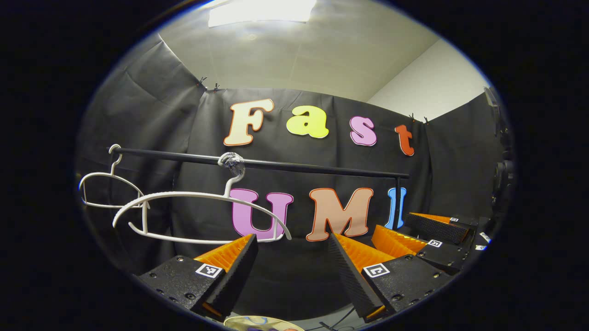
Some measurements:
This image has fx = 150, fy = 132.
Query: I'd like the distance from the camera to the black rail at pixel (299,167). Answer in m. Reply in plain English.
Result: Measured from the camera, the black rail at pixel (299,167) is 0.275 m away.
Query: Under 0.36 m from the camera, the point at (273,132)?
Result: no
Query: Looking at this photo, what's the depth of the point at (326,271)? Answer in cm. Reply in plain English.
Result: From the viewpoint of this photo, the point at (326,271) is 54.0 cm away.
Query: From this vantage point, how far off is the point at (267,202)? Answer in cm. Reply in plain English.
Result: The z-distance from the camera to the point at (267,202) is 62.4 cm.
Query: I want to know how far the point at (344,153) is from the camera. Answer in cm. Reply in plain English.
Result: The distance from the camera to the point at (344,153) is 72.8 cm.
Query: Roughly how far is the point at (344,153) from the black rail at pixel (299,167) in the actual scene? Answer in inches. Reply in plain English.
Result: Taking depth into account, the point at (344,153) and the black rail at pixel (299,167) are 20.6 in apart.
